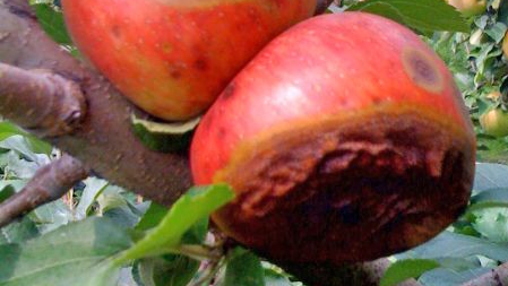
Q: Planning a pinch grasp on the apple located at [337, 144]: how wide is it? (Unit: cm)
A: 7.5 cm wide.
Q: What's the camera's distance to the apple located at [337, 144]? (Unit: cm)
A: Roughly 29.8 cm from the viewpoint.
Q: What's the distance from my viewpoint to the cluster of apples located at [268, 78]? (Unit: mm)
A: Somewhere near 308 mm.
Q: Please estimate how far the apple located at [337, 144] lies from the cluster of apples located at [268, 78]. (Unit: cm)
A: That's roughly 2.7 cm.
